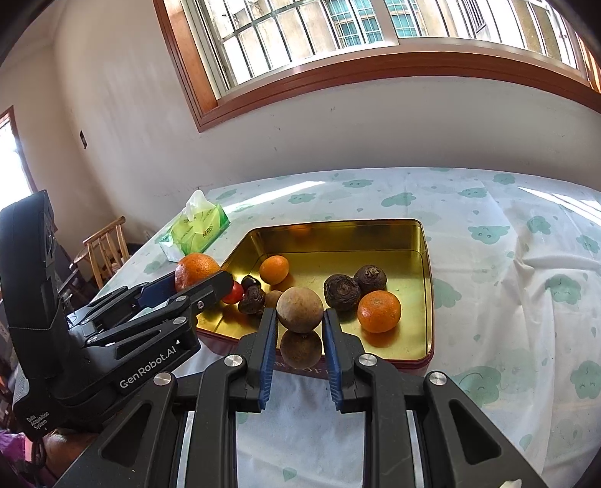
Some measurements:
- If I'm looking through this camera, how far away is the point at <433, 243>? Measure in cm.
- 28.0 centimetres
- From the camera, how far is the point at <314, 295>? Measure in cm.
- 11.6 centimetres
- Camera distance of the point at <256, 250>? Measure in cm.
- 35.1 centimetres
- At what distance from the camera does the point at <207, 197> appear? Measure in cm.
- 72.4 centimetres
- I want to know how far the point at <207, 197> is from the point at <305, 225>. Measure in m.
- 0.536 metres
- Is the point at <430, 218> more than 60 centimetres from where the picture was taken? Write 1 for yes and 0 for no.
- 0
